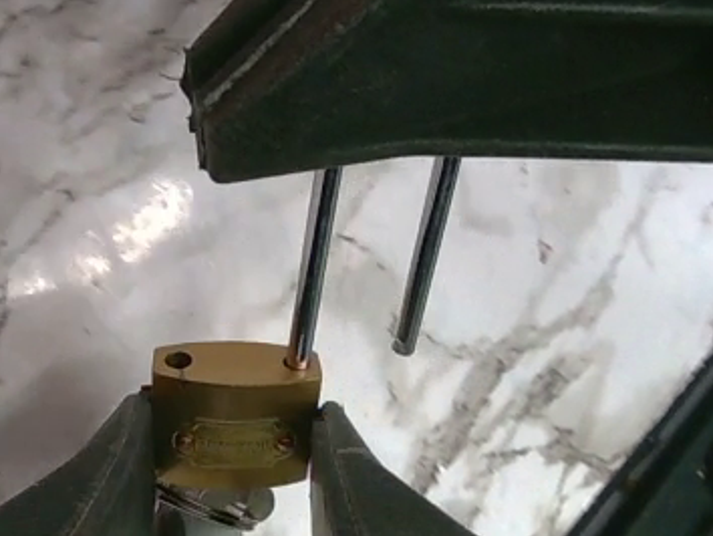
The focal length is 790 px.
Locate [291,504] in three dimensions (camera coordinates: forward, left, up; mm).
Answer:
(92, 8, -28)

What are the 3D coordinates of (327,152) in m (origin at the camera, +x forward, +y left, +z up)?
(0.110, 0.004, 0.016)

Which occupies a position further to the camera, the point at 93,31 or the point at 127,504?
the point at 93,31

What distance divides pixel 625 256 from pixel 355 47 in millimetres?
239

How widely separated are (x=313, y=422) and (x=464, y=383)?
124 millimetres

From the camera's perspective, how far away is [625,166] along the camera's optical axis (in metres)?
0.305

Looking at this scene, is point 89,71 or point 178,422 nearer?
point 178,422

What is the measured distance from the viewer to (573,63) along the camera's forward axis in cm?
11.2

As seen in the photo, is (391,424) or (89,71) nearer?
(89,71)

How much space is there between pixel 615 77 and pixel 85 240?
0.353ft

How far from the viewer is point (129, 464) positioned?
103mm

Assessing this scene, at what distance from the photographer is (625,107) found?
4.61 inches

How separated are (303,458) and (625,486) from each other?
0.235 meters

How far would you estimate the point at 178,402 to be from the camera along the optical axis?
0.133 m

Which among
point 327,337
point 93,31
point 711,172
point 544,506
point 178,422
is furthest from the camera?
point 711,172

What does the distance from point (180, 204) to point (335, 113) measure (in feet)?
0.275

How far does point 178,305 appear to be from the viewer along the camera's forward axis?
18.2cm

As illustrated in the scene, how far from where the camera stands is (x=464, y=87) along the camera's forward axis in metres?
0.109

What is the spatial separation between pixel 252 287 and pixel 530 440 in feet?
0.444

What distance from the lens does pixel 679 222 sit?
1.108ft

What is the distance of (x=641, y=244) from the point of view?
0.319 meters

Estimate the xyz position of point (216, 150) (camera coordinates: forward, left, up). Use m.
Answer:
(0.104, 0.019, 0.015)

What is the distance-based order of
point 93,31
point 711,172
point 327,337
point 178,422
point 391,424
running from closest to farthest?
point 178,422 < point 93,31 < point 327,337 < point 391,424 < point 711,172
